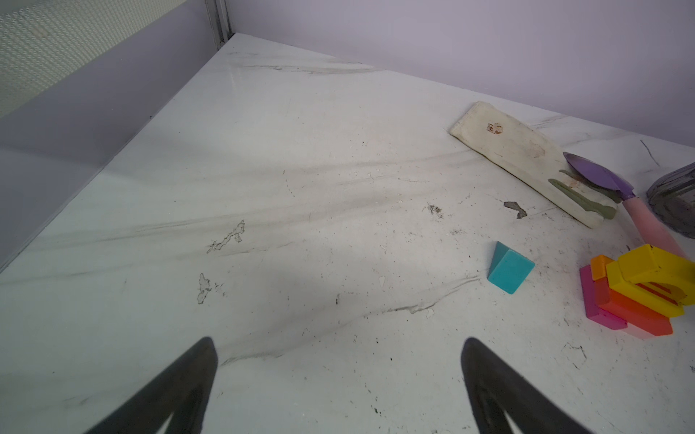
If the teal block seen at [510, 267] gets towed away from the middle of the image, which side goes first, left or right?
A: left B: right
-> B
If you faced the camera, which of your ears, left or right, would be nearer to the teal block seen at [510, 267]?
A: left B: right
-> A
